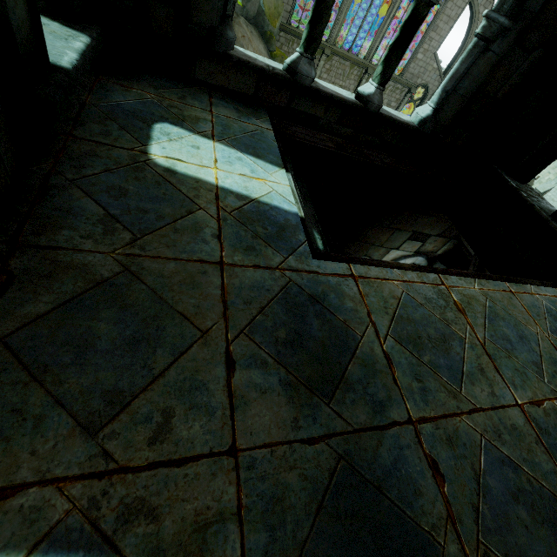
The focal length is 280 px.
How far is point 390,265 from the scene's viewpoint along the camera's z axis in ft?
7.63

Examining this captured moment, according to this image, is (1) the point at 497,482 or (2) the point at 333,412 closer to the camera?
(2) the point at 333,412

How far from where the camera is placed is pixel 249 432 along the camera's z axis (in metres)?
1.15

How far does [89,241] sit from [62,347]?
0.56 m

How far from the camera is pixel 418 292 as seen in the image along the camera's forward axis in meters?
2.14

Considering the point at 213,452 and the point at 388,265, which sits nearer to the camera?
the point at 213,452

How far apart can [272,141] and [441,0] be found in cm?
3470

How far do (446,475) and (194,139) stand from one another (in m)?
2.74

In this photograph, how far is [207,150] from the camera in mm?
2271

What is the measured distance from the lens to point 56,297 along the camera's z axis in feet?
3.90

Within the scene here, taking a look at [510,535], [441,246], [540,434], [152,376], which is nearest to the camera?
[152,376]

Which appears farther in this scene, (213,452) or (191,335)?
(191,335)

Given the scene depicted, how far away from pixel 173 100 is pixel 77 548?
3005 millimetres

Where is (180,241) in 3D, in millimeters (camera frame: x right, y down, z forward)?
(-566, -214, 1610)

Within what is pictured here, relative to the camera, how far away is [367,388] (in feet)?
4.83

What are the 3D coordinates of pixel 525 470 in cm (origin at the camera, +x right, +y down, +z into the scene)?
(135, 105, 152)

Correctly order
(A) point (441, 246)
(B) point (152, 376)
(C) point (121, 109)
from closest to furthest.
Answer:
(B) point (152, 376) → (C) point (121, 109) → (A) point (441, 246)

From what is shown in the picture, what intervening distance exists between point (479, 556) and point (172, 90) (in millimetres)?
3804

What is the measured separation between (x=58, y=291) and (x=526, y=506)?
96.9 inches

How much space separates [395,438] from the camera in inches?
53.7

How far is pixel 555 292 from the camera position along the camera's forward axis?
3.05 metres

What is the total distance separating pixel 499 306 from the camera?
2.46m

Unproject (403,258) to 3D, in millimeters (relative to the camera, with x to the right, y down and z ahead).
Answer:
(2747, -431, 6125)
